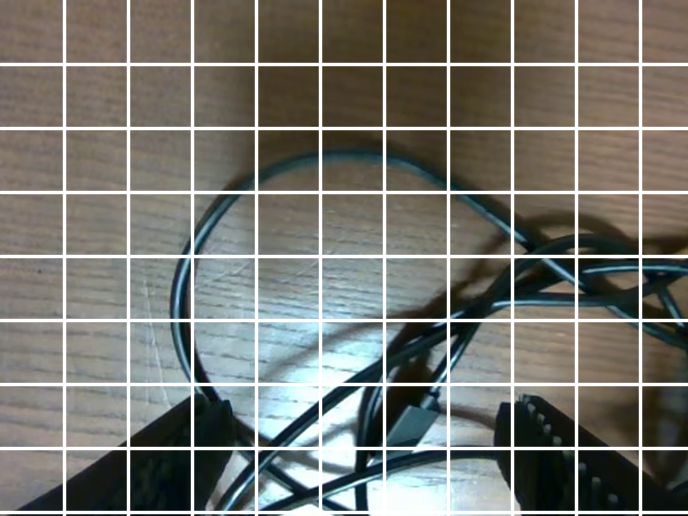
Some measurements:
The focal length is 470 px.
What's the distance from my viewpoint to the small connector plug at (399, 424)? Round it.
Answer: 16 cm
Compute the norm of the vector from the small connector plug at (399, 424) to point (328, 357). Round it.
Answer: 3 cm
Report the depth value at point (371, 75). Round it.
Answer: 14 cm
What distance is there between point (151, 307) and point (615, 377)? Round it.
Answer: 17 cm
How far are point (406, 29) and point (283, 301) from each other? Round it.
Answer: 10 cm
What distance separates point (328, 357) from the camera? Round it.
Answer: 16 cm
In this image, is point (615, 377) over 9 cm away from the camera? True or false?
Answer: true
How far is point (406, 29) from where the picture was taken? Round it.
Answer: 14 cm
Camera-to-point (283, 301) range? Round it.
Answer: 16 cm
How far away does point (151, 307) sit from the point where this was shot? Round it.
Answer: 16 cm
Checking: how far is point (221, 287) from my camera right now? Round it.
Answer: 16 cm
